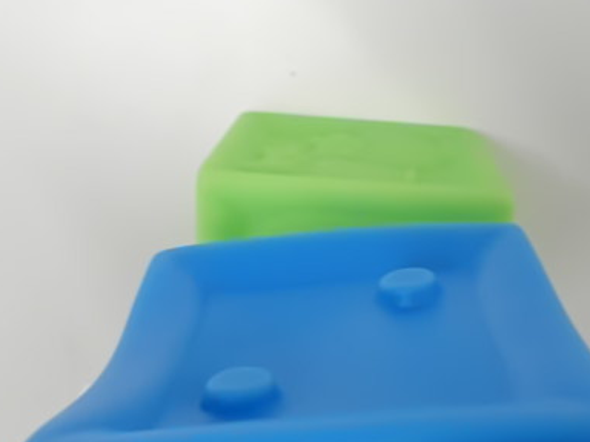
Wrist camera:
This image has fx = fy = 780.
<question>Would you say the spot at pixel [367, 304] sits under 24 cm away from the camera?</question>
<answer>yes</answer>
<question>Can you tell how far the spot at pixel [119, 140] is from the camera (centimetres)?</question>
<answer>18.1</answer>
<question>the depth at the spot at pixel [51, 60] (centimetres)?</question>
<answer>17.7</answer>
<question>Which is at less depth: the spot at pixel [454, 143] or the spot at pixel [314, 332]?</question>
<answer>spot at pixel [314, 332]</answer>
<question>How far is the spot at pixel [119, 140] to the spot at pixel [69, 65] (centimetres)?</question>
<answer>1.9</answer>
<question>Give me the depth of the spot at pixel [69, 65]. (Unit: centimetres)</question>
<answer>17.7</answer>
